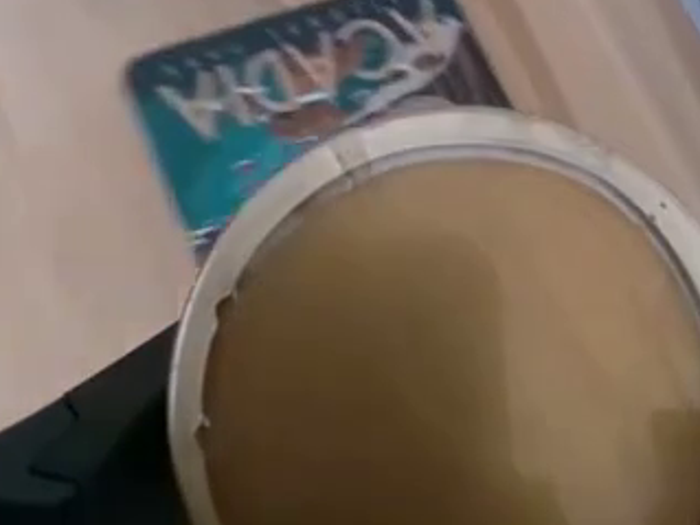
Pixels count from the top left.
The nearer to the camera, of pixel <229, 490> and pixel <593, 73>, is pixel <229, 490>.
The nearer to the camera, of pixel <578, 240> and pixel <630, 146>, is pixel <578, 240>.
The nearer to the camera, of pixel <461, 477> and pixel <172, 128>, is pixel <461, 477>.
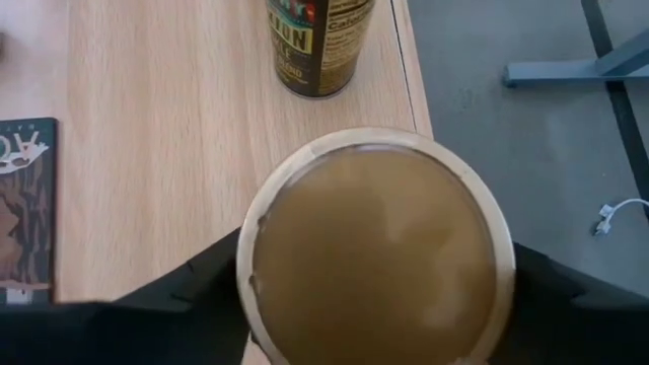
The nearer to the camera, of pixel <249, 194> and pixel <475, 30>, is pixel <249, 194>.
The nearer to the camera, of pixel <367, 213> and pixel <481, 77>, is pixel <367, 213>.
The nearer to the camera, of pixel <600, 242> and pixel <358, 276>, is pixel <358, 276>.
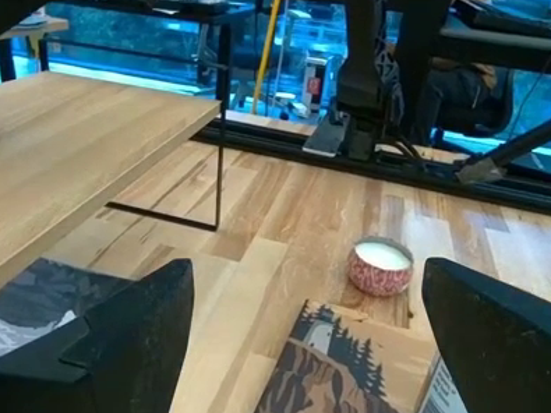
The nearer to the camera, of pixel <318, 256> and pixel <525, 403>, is pixel <525, 403>.
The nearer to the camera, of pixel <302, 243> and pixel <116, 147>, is pixel <116, 147>.
